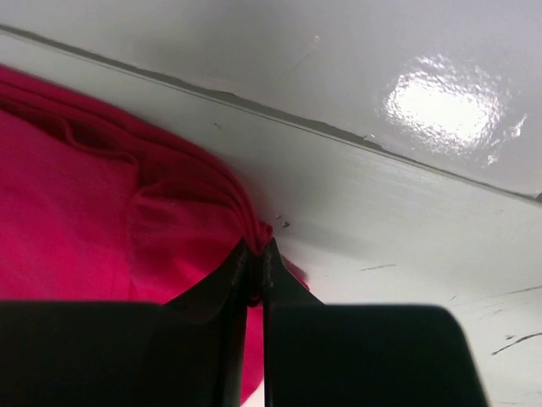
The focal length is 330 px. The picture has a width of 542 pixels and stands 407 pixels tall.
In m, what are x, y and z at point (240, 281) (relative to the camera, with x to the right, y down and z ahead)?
(-0.009, 0.023, 0.101)

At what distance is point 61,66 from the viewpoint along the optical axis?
119mm

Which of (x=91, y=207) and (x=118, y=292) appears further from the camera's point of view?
(x=118, y=292)

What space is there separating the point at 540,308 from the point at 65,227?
0.228 m

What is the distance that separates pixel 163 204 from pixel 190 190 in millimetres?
13

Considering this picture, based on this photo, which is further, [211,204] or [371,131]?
[211,204]

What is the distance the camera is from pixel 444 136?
0.109 meters

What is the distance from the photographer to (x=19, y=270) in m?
0.187

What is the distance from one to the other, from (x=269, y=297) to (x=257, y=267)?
3.9cm

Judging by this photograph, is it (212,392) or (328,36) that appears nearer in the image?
(212,392)

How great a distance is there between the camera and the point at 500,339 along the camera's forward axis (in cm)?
17.2

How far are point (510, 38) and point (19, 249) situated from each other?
0.228m

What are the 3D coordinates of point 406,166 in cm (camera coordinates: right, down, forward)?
(5.0, -1.5, 12.2)

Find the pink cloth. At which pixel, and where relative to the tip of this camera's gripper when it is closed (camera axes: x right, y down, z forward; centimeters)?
[102,220], offset (-7.2, -1.0, 0.3)

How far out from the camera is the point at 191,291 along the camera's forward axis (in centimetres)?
8.9

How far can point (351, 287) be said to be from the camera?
0.540ft

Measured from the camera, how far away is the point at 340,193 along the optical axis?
5.26 inches

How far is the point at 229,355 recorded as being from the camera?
67 mm
